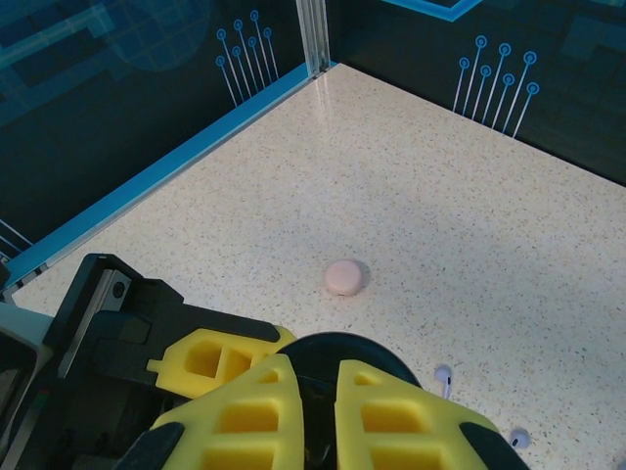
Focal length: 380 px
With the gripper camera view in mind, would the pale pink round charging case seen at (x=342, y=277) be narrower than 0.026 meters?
nope
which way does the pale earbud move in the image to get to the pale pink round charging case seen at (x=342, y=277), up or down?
up
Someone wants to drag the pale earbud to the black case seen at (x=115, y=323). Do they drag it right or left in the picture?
left
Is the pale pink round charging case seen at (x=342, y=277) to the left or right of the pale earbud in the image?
left
